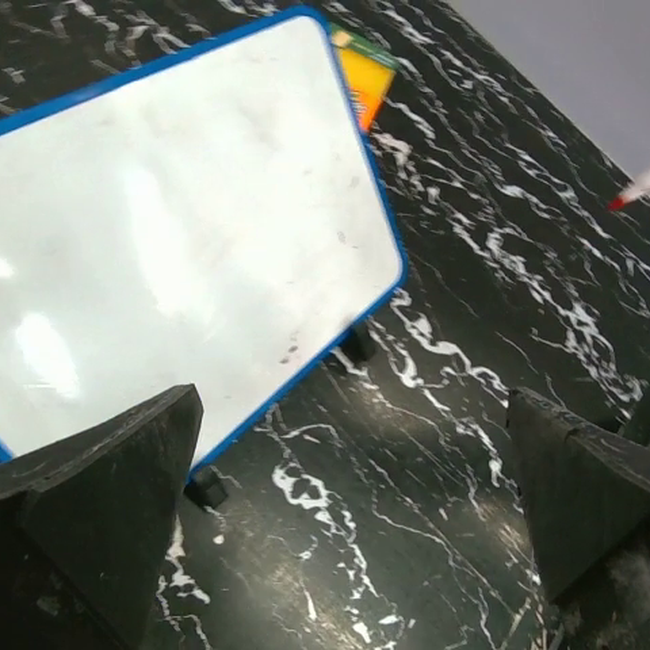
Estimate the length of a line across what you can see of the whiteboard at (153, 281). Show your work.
Physical span ≈ 21.2 cm
Endpoints: (80, 91), (218, 451)
Span in the image = √((218 − 80)² + (451 − 91)²) = 386 px
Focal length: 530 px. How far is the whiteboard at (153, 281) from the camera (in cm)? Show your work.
Distance = focal length × physical span / span in the image = 530 × 21.2 / 386 = 29.1 cm
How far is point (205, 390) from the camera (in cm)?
32.0
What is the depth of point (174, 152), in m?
0.285
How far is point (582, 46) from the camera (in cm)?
65.1
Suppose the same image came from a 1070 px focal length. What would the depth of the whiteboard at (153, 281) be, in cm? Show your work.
Distance = focal length × physical span / span in the image = 1070 × 21.2 / 386 = 58.8 cm
